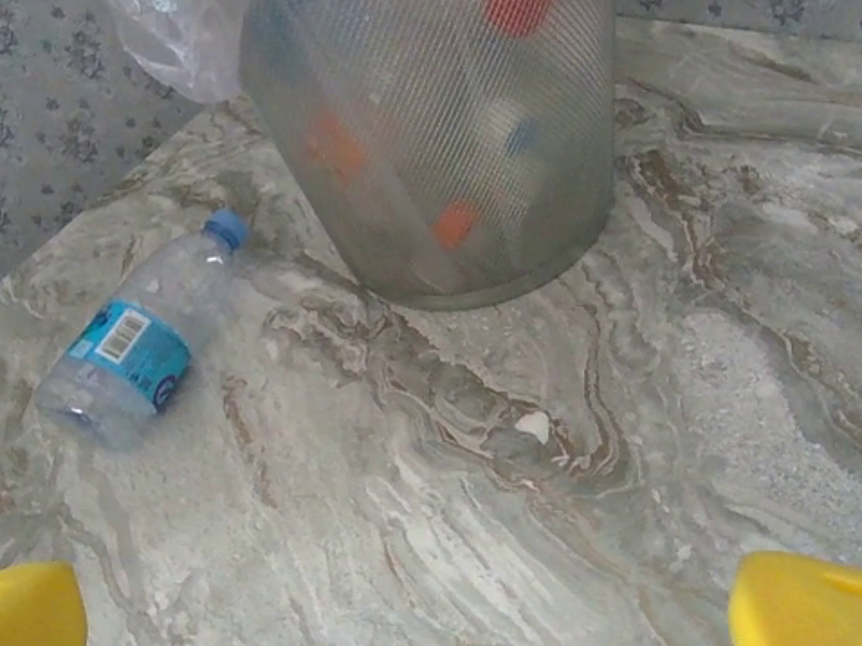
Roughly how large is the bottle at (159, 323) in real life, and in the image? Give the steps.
Actual span ≈ 19.6 cm
Edge pixels: (78, 427), (240, 220)
Span in pixels = √((240 − 78)² + (427 − 220)²) = 263 px
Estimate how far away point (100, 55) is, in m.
0.72
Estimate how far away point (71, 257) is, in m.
0.66
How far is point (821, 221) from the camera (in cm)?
44.3
